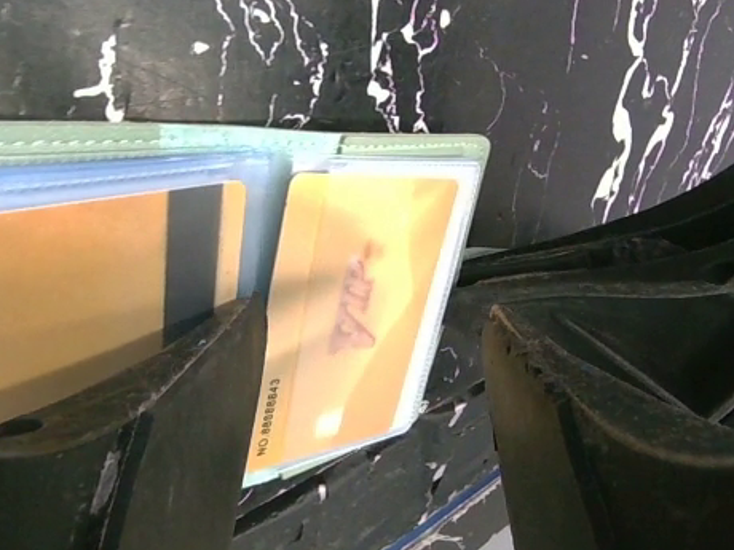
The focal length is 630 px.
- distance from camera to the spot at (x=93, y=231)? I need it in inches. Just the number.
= 4
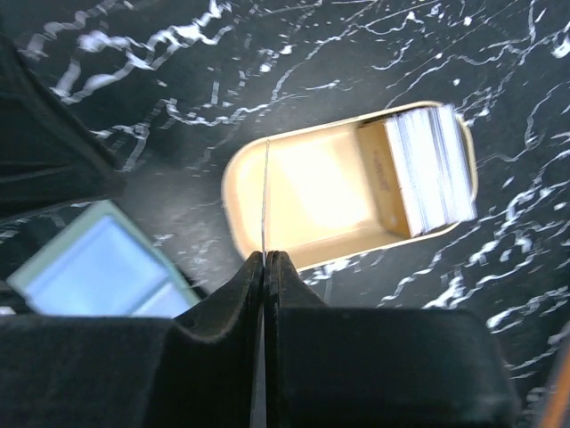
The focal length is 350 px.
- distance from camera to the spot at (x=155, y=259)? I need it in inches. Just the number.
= 12
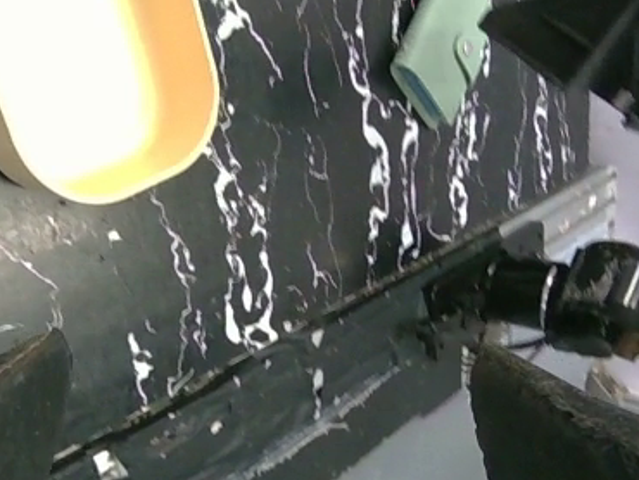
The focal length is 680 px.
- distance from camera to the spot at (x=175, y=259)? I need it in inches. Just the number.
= 14
